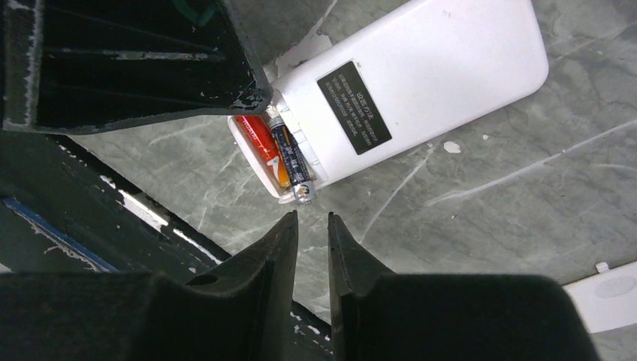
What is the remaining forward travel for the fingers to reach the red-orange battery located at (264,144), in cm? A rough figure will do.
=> 3
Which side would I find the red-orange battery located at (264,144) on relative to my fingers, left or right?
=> left
